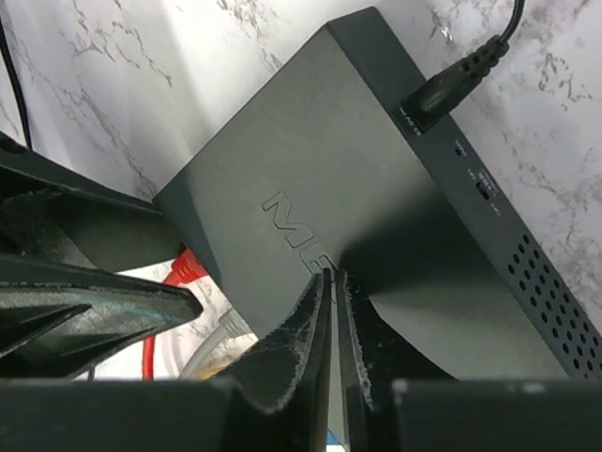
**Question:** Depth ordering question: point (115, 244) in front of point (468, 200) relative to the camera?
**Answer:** No.

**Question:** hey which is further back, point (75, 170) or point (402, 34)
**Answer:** Point (75, 170).

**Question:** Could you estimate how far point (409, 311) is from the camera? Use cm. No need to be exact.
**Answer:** 14 cm.

